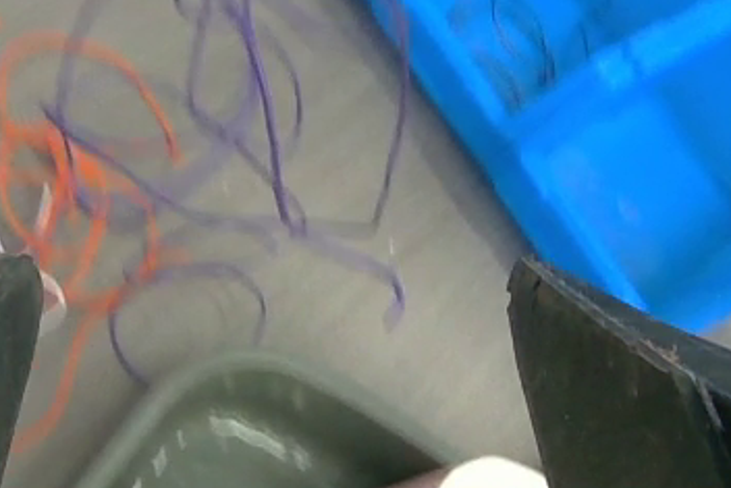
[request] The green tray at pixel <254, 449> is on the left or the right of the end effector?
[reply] left
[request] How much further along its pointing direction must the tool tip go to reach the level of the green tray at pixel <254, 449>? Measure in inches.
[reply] 2.9 inches
